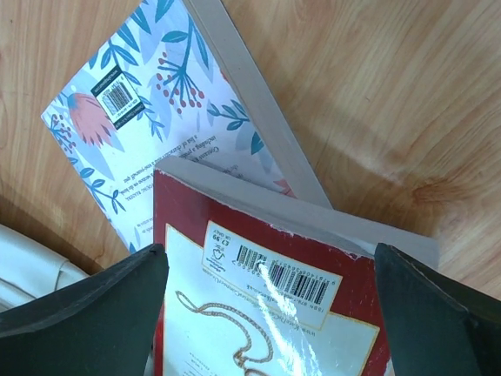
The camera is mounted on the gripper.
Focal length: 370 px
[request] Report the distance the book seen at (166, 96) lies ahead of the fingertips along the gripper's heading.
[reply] 6.5 cm
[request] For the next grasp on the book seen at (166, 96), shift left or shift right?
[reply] left
